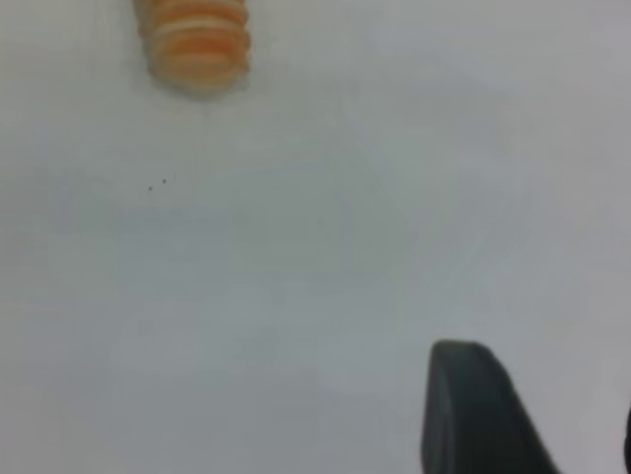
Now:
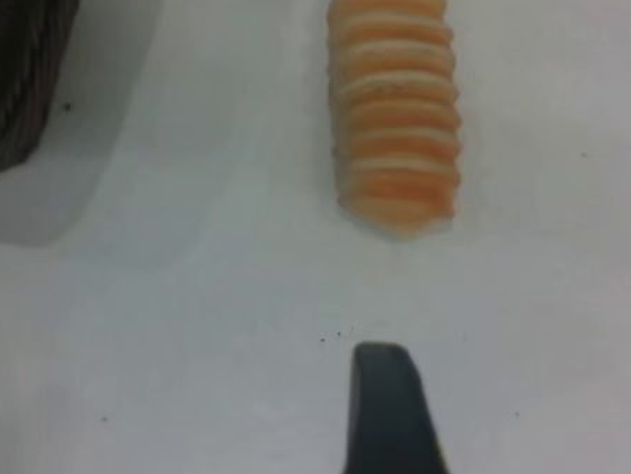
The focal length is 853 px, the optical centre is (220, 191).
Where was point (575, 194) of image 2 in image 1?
[344, 49]
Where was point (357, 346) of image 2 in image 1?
[180, 188]
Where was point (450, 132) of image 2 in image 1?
[237, 1]
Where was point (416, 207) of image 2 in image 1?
[215, 59]
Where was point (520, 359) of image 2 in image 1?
[316, 179]
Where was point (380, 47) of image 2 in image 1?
out of view
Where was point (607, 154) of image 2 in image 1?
[366, 16]
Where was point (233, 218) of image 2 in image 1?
[58, 99]
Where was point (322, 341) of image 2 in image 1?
[149, 188]
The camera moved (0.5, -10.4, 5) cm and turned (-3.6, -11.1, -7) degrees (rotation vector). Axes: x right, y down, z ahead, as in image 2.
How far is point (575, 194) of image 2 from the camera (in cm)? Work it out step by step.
In image 1: (344, 49)
Lens distortion: small
With the camera's turn undone = (344, 49) rotated by (3.6, 11.1, 7) degrees = (544, 12)
Shift in y = 12 − 194 = -182 px
Pixels from centre = 12 − 191 = -179 px
Depth = (focal length × move down − pixels from centre × move ahead) / shift = (853 × (-10.4) − (-179) × 5) / (-182) = (-8871.2 − (-895)) / (-182) = -7976.2 / (-182) = 43.8 cm
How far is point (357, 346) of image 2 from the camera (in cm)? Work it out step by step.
In image 1: (180, 188)
Lens distortion: small
With the camera's turn undone = (180, 188) rotated by (3.6, 11.1, 7) degrees = (350, 139)
Shift in y = 139 − 346 = -207 px
Pixels from centre = 139 − 191 = -52 px
Depth = (focal length × move down − pixels from centre × move ahead) / shift = (853 × (-10.4) − (-52) × 5) / (-207) = (-8871.2 − (-260)) / (-207) = -8611.2 / (-207) = 41.6 cm
